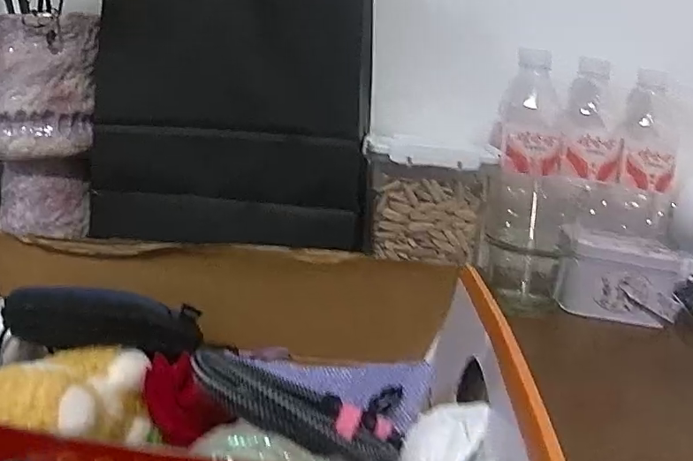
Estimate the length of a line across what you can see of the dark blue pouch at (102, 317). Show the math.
Actual size ≈ 2.6 cm
Endpoints: (101, 346), (104, 289)
Apparent size = √((104 − 101)² + (346 − 289)²) = 57 px
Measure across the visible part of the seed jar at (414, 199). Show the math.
Actual size ≈ 10.0 cm
Endpoints: (372, 195), (484, 206)
Apparent size = √((484 − 372)² + (206 − 195)²) = 113 px
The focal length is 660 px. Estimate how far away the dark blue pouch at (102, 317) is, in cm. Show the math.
Distance from the camera = focal length × actual size / apparent size = 660 × 2.6 / 57 = 30.1 cm
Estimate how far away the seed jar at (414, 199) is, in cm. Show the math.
Distance from the camera = focal length × actual size / apparent size = 660 × 10.0 / 113 = 58.4 cm
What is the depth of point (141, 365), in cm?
28.7
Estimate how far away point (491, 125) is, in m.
0.62
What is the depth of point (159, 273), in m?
0.41
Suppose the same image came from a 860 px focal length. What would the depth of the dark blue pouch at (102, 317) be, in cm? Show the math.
Distance from the camera = focal length × actual size / apparent size = 860 × 2.6 / 57 = 39.2 cm
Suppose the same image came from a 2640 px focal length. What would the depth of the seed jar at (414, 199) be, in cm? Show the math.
Distance from the camera = focal length × actual size / apparent size = 2640 × 10.0 / 113 = 233.6 cm
